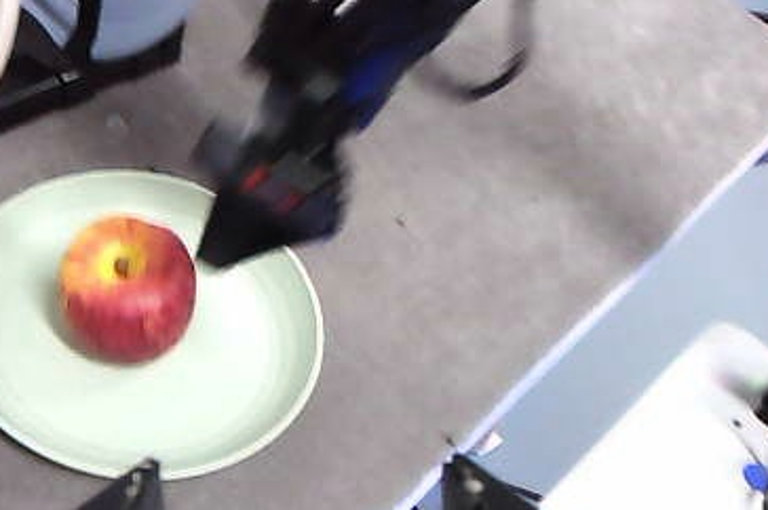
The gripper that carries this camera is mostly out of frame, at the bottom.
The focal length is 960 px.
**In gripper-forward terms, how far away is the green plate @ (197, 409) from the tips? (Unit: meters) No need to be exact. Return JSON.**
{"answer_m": 0.33}

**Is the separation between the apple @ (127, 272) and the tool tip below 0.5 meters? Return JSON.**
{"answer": true}

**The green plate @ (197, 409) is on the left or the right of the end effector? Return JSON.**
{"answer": "left"}

